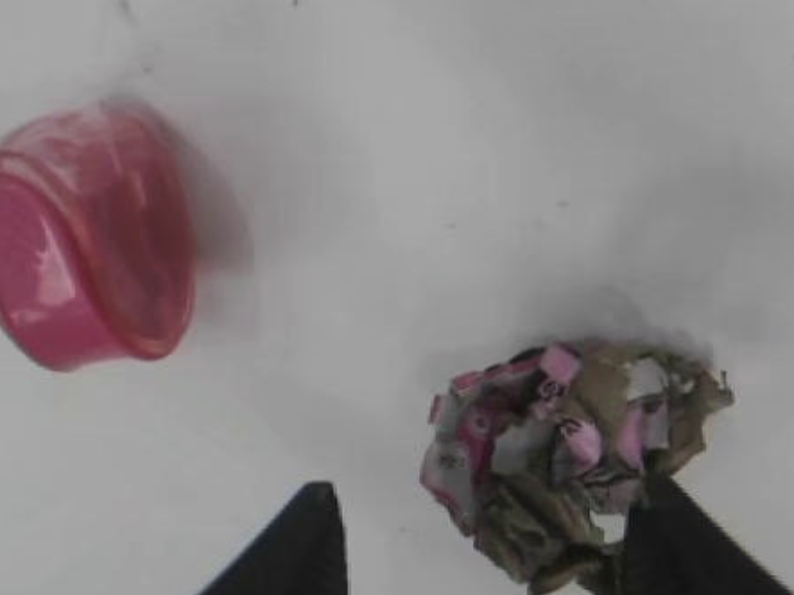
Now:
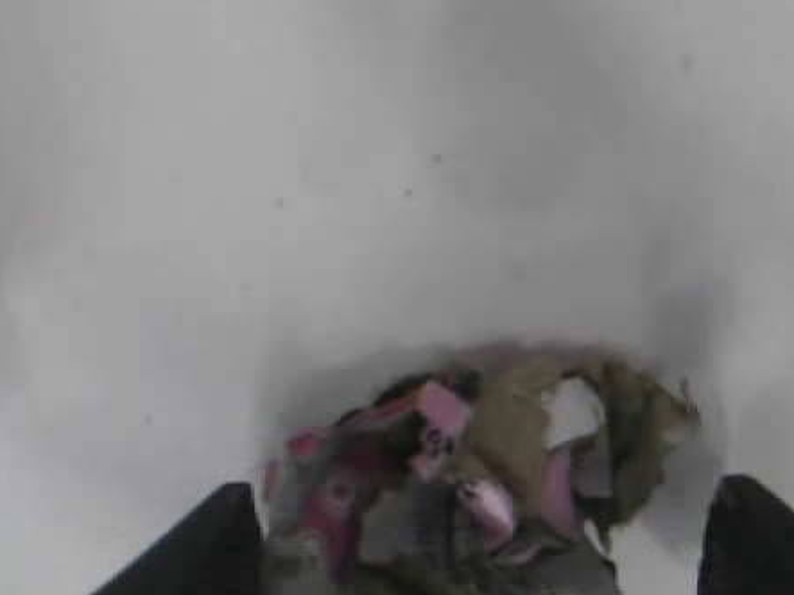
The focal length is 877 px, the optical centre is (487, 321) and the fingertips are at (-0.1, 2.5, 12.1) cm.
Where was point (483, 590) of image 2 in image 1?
[574, 500]
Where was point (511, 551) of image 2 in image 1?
[596, 474]
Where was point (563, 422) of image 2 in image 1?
[639, 384]
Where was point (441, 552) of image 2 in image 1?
[543, 478]
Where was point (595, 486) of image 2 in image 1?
[656, 439]
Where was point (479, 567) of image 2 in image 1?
[571, 487]
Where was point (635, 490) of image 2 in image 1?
[683, 447]
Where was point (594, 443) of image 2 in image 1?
[658, 406]
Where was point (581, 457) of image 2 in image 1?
[648, 416]
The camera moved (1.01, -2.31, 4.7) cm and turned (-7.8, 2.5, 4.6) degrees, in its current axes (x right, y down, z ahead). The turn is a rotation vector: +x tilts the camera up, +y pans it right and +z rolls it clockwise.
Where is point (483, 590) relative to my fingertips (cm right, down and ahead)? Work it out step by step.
In image 1: (574, 500)
Lens distortion: small
With the camera's turn undone = (574, 500) rotated by (7.8, -2.5, -4.6) degrees = (543, 372)
Shift in y = 372 - 590 = -218 px
Pixels from centre = 372 - 321 = 51 px
Depth = (focal length * move down - pixels from centre * move ahead) / shift = (877 * (-2.31) - 51 * 4.7) / (-218) = (-2025.87 - 239.7) / (-218) = -2265.57 / (-218) = 10.4 cm
Right of the camera = (x - centre x) * depth / focal length = (483 - 487) * 10.4 / 877 = 0.0 cm
Down from the camera = (y - centre y) * depth / focal length = (590 - 321) * 10.4 / 877 = 3.2 cm
Offset = (right, down, depth) - fingertips = (0.0, 3.2, 10.4) - (-0.1, 2.5, 12.1) = (0.1, 0.7, -1.7) cm
Would closing now pinch that exact spot? yes
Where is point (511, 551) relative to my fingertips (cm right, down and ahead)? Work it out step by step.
In image 1: (596, 474)
Lens distortion: small
With the camera's turn undone = (596, 474) rotated by (7.8, -2.5, -4.6) degrees = (563, 345)
Shift in y = 345 - 551 = -206 px
Pixels from centre = 345 - 321 = 24 px
Depth = (focal length * move down - pixels from centre * move ahead) / shift = (877 * (-2.31) - 24 * 4.7) / (-206) = (-2025.87 - 112.8) / (-206) = -2138.67 / (-206) = 10.4 cm
Right of the camera = (x - centre x) * depth / focal length = (511 - 487) * 10.4 / 877 = 0.3 cm
Down from the camera = (y - centre y) * depth / focal length = (551 - 321) * 10.4 / 877 = 2.7 cm
Offset = (right, down, depth) - fingertips = (0.3, 2.7, 10.4) - (-0.1, 2.5, 12.1) = (0.4, 0.2, -1.7) cm
Would closing now pinch that exact spot? yes
